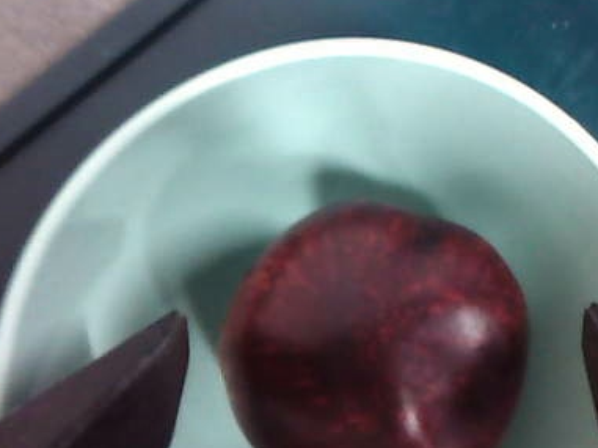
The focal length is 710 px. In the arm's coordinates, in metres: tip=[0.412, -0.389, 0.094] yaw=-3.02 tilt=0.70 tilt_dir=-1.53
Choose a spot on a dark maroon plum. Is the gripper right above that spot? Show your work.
Dark maroon plum: pixel (377, 360)
Going straight down, the gripper lands at: (394, 328)
Offset right in the image ≈ -0.003 m
Offset up in the image ≈ -0.006 m
Image right, in the arm's axes = (cos(yaw), sin(yaw)) = (cos(-3.02), sin(-3.02)) = (-0.993, -0.121)
Image up, in the arm's axes = (-sin(yaw), cos(yaw)) = (0.121, -0.993)
Move = offset right × image right + offset up × image up = -0.003 × (-0.993, -0.121) + (-0.006) × (0.121, -0.993) = (0.002, 0.006) m
New position = tip + move = (0.412, -0.389) + (0.002, 0.006) = (0.414, -0.383) m
Length of the move = √(0.002² + 0.006²) = 0.006 m
Lined up (within 0.02 m)? 0.006 < 0.02, so yes
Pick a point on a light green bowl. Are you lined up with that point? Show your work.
Light green bowl: pixel (344, 91)
Going straight down, the gripper lands at: (394, 328)
Offset right in the image ≈ -0.010 m
Offset up in the image ≈ 0.053 m
Image right, in the arm's axes = (cos(yaw), sin(yaw)) = (cos(-3.02), sin(-3.02)) = (-0.993, -0.121)
Image up, in the arm's axes = (-sin(yaw), cos(yaw)) = (0.121, -0.993)
Move = offset right × image right + offset up × image up = -0.010 × (-0.993, -0.121) + 0.053 × (0.121, -0.993) = (0.016, -0.051) m
New position = tip + move = (0.412, -0.389) + (0.016, -0.051) = (0.428, -0.440) m
Length of the move = √(0.016² + (-0.051)²) = 0.053 m
Lined up (within 0.02 m)? 0.053 ≥ 0.02, so no
